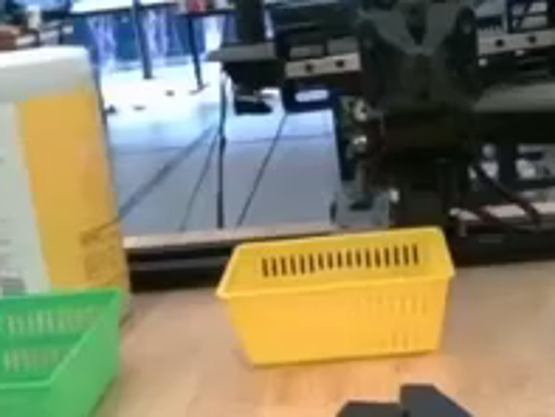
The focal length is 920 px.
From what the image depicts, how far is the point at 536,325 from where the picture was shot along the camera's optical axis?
607mm

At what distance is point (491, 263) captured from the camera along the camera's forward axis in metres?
0.738

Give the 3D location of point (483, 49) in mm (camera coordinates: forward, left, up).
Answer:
(580, -130, 100)

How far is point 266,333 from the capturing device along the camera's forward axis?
592 mm

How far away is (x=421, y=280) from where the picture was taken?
1.879 ft

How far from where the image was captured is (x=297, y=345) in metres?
0.595

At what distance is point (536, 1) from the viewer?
1.850ft

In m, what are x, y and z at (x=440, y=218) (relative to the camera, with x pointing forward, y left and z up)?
(0.736, -0.133, -0.009)

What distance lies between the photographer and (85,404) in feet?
1.818

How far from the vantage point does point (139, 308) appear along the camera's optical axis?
74.7 cm

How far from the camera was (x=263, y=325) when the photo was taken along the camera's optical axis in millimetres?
591
